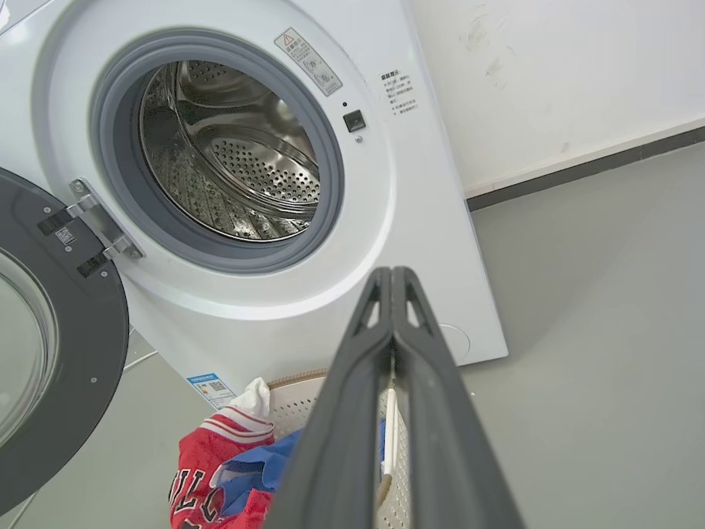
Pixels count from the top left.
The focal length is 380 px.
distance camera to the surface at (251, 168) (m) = 0.925
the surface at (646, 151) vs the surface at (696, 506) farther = surface at (646, 151)
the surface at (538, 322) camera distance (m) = 0.705
